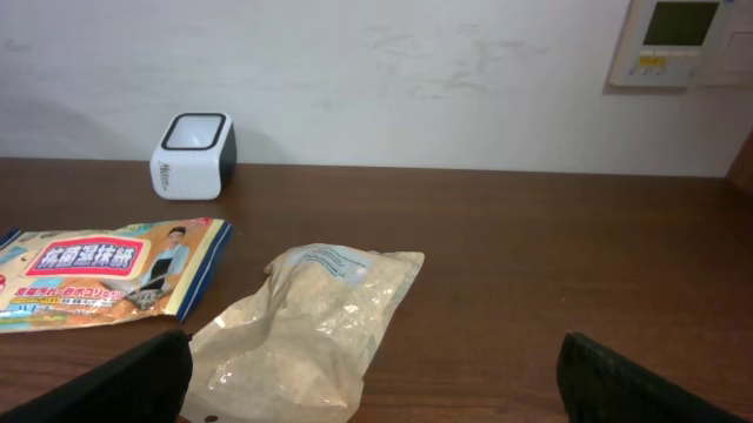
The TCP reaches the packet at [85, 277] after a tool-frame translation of 25 centimetres to the left, 12 centimetres down and 20 centimetres forward.
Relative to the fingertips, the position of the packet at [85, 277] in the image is higher.
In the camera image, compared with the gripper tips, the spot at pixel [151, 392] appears lower.
